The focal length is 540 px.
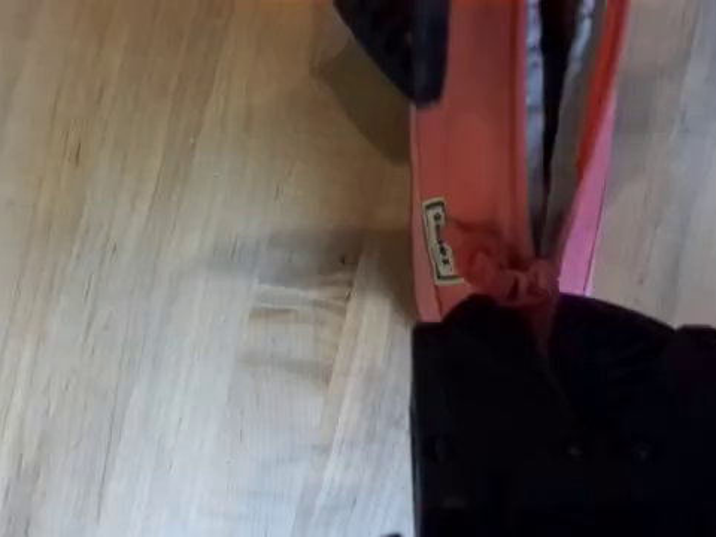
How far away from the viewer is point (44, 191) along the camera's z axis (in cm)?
28.0

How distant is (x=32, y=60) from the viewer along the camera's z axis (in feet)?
0.932

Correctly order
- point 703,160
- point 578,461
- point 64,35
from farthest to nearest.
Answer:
1. point 64,35
2. point 703,160
3. point 578,461

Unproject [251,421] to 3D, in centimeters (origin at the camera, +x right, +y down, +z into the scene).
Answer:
(-5.2, 7.5, 27.0)

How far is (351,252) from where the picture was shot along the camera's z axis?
0.271 metres

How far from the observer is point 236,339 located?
0.892 ft

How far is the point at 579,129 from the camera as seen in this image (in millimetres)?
179

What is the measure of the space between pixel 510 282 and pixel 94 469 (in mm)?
223

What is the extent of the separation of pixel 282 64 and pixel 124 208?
0.106m

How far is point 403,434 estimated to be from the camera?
0.265 meters

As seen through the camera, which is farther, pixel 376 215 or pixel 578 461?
pixel 376 215

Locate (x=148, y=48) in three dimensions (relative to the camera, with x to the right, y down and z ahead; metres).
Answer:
(-0.104, -0.110, 0.281)

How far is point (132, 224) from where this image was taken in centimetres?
27.7

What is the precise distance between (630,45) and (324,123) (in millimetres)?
160

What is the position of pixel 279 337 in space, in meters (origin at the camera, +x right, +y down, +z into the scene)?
(-0.038, 0.034, 0.271)

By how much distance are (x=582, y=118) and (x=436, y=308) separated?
0.284 feet

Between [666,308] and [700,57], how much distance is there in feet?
0.425

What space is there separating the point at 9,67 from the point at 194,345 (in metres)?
0.165

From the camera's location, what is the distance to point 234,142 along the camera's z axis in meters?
0.276

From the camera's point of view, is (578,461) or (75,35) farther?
(75,35)

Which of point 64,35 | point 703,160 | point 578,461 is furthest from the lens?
point 64,35

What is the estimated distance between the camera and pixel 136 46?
0.923 feet

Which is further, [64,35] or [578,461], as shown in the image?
[64,35]
